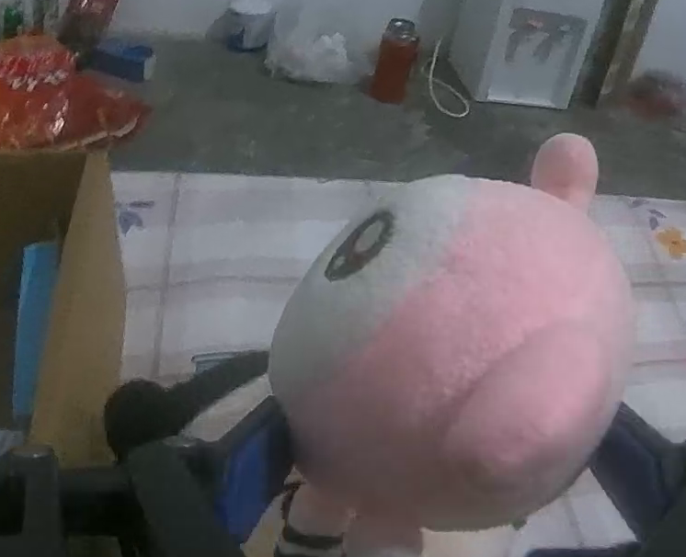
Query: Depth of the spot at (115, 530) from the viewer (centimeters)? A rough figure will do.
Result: 9 centimeters.
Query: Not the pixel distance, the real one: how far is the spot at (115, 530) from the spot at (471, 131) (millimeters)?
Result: 1482 millimeters.
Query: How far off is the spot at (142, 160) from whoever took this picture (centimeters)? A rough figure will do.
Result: 124 centimeters.
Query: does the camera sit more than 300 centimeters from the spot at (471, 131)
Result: No.
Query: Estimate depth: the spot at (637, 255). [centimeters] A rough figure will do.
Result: 52 centimeters.
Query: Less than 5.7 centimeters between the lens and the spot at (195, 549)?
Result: No.
